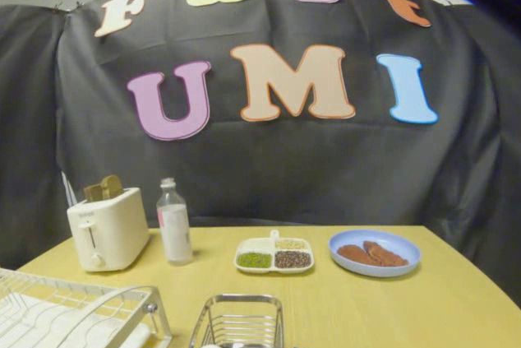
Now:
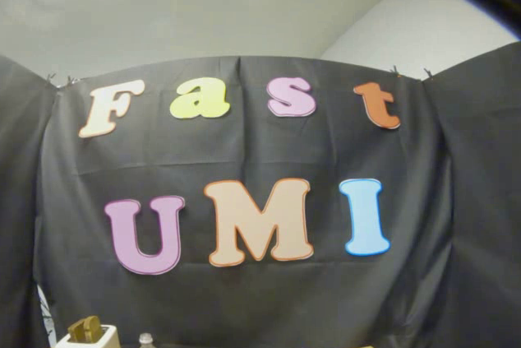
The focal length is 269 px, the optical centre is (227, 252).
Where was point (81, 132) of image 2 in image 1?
[97, 32]
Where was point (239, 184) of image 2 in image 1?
[268, 47]
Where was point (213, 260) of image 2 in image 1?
[245, 115]
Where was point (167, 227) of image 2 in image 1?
[193, 90]
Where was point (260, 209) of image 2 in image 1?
[293, 68]
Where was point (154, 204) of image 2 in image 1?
[178, 71]
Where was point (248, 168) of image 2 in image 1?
[276, 37]
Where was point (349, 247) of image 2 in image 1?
[394, 112]
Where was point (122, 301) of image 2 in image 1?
[149, 172]
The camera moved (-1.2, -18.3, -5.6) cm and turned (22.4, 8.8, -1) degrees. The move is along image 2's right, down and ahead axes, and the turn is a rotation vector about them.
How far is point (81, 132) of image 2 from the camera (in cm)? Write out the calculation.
Same point in image 1: (97, 32)
Lens distortion: too large to triangulate
Depth ≈ 101.4 cm
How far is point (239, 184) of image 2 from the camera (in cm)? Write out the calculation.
Same point in image 1: (268, 47)
Lens distortion: too large to triangulate
Depth ≈ 92.5 cm
